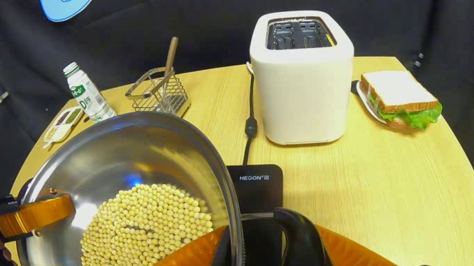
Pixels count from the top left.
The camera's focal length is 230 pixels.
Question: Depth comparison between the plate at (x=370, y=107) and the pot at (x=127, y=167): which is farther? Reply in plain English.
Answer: The plate.

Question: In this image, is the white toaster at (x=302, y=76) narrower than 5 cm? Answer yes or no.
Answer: No

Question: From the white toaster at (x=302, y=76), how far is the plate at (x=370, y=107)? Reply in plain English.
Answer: About 17.3 cm.

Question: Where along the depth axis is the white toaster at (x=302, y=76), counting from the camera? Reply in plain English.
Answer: Close to 23.0 cm.

